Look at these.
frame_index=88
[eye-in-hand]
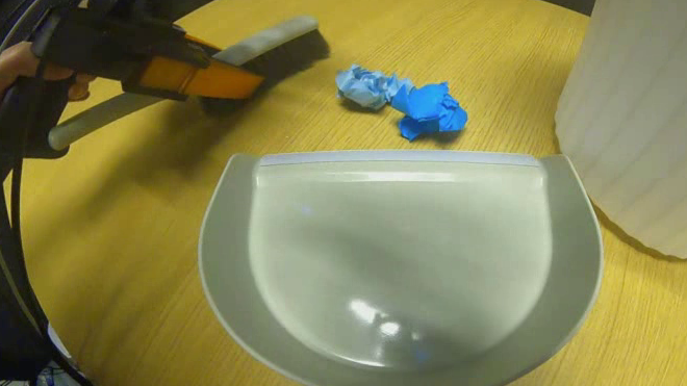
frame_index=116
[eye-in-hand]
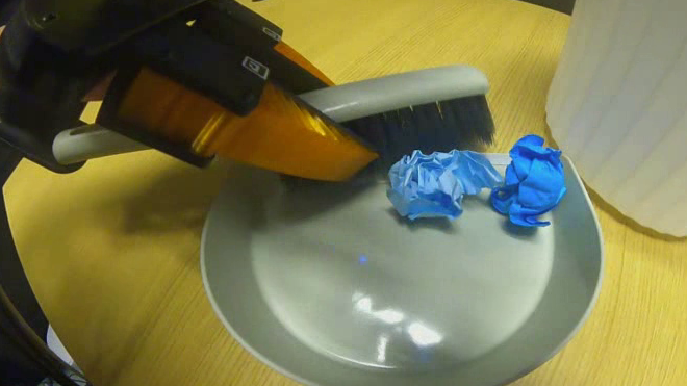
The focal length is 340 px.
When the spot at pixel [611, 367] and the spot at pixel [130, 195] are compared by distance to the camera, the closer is the spot at pixel [611, 367].
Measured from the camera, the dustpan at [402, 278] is 16.8 centimetres away.
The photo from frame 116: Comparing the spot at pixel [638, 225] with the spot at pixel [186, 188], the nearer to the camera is the spot at pixel [638, 225].
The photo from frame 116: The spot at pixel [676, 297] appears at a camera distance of 13.3 centimetres.
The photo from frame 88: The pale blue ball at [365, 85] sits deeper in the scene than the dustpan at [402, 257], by 7.8 centimetres.
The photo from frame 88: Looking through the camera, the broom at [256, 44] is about 26.2 centimetres away.
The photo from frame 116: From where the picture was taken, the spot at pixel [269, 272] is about 17.5 centimetres away.
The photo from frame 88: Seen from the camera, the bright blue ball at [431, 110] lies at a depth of 20.7 centimetres.
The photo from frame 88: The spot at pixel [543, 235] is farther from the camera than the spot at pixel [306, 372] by 3.3 centimetres.
